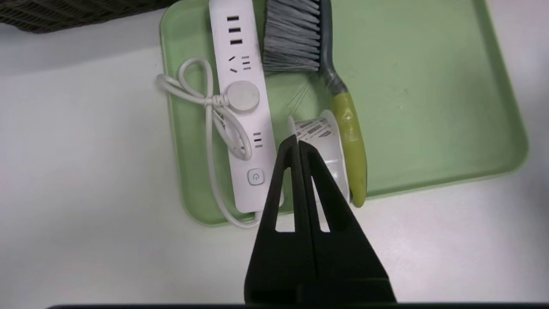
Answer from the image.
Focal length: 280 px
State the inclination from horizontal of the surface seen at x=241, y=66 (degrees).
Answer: approx. 5°
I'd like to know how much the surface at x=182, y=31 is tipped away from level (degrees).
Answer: approx. 2°
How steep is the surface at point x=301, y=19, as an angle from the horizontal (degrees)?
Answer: approx. 18°
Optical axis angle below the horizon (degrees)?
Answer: approx. 82°
